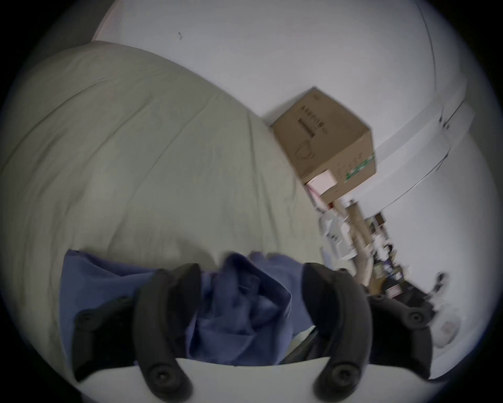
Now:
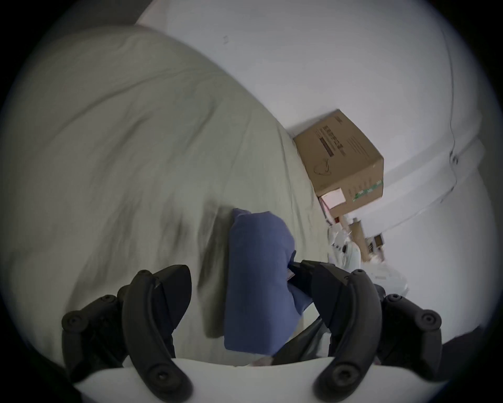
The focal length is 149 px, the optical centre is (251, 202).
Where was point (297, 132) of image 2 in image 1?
[274, 118]
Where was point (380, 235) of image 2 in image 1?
[379, 213]
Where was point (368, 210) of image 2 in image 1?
[364, 188]
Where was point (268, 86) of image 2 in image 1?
[232, 74]
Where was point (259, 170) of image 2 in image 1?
[201, 162]
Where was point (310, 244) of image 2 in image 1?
[290, 243]
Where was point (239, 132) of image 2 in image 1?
[179, 123]
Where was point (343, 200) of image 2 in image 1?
[334, 182]
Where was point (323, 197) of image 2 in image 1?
[310, 183]
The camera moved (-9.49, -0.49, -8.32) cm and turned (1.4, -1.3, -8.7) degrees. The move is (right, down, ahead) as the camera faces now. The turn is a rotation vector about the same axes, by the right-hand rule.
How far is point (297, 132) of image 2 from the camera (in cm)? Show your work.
Same point in image 1: (274, 118)
Lens distortion: too large to triangulate
Depth ≈ 116.3 cm
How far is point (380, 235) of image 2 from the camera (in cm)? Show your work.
Same point in image 1: (379, 213)
Lens distortion: too large to triangulate
Depth ≈ 213.0 cm
